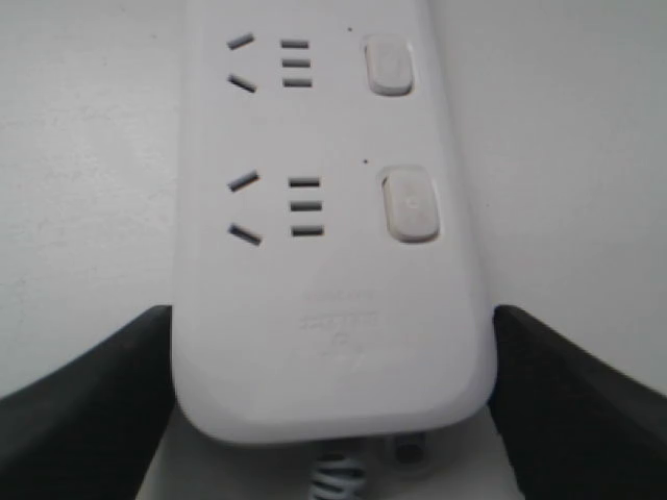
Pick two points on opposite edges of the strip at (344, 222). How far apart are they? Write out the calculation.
Actual size ≈ 7.1 cm
Endpoints: (178, 222), (468, 222)
Size in the image = 468 - 178 = 290 px
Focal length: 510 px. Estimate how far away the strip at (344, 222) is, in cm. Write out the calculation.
Depth = focal length × actual size / size in the image = 510 × 7.1 / 290 = 12.5 cm
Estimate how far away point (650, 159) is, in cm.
17.4
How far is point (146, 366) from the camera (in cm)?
10.2
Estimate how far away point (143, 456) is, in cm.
10.3
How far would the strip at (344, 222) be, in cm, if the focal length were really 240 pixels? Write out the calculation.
Depth = focal length × actual size / size in the image = 240 × 7.1 / 290 = 5.9 cm
